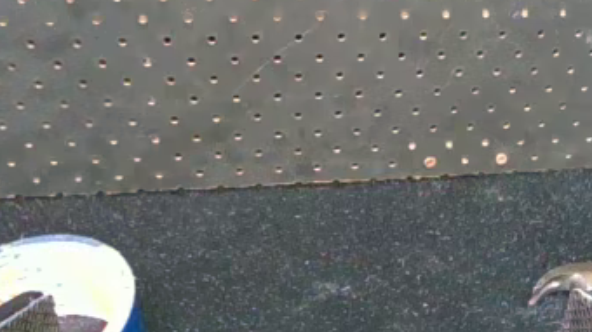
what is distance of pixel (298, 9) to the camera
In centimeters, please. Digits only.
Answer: 33.0
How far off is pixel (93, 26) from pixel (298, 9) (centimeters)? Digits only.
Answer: 11.9
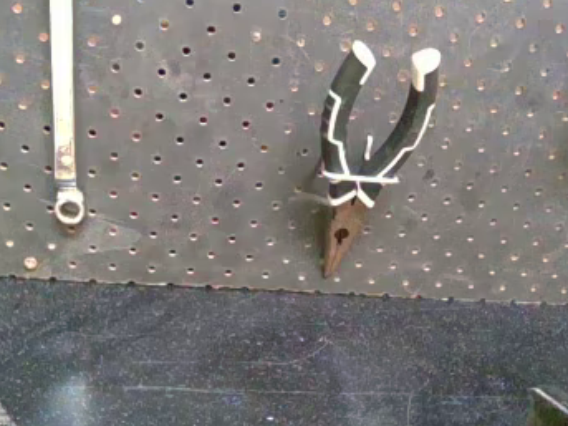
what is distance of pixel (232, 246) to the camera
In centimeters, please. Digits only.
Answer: 35.8
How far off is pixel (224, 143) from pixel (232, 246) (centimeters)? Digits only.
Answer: 7.1
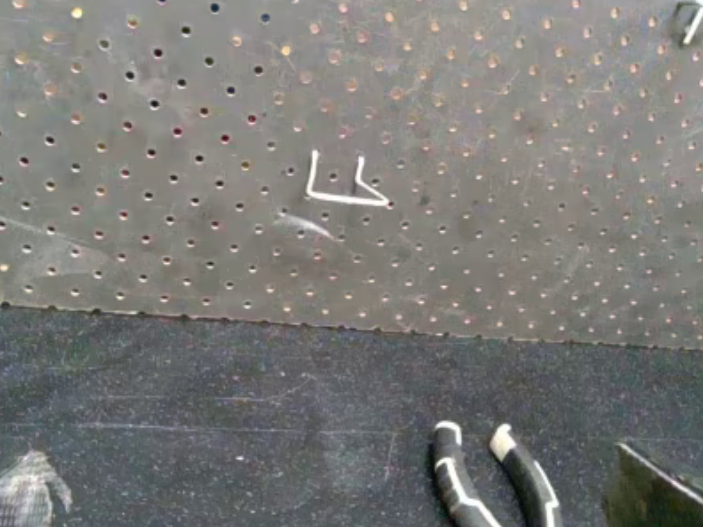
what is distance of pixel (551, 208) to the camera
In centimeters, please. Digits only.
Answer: 38.1
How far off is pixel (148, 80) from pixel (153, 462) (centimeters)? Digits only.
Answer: 18.9
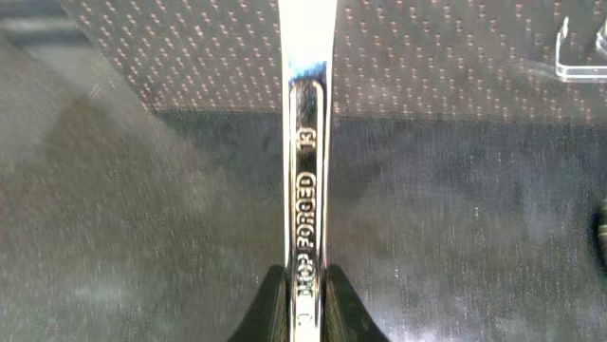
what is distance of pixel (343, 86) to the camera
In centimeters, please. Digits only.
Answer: 32.7
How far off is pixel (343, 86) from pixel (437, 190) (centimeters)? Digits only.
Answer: 14.5
